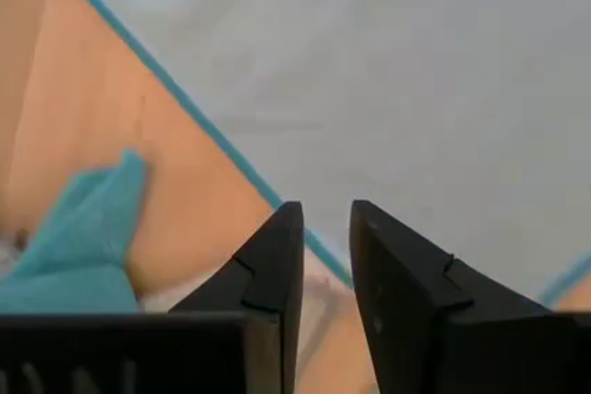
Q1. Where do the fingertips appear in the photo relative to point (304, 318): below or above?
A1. Above.

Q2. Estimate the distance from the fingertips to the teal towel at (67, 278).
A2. Approx. 19 centimetres.

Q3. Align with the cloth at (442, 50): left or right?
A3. Right.

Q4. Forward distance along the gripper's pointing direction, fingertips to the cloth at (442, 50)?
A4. Approx. 15 centimetres.

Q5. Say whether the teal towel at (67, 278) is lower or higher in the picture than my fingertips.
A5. Lower.

